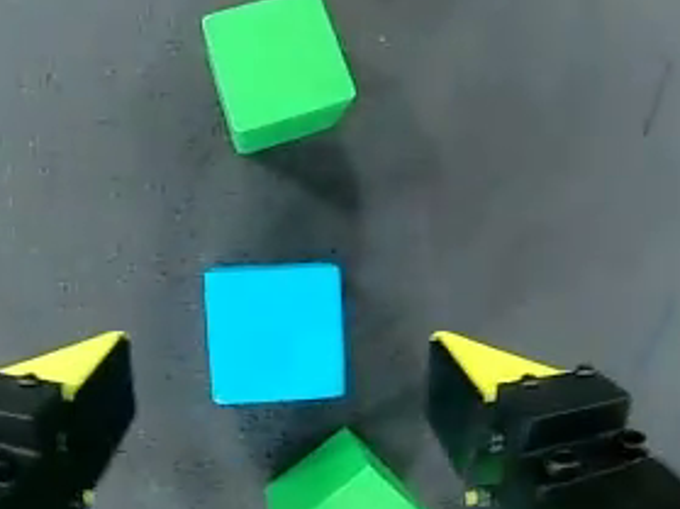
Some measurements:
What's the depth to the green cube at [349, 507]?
Depth: 4.5in.
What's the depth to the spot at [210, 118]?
Depth: 5.4in.
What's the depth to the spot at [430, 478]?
Depth: 5.9in.
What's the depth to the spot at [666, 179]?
Depth: 6.5in.
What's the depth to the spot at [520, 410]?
Depth: 3.0in.
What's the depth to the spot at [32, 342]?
Depth: 5.1in.
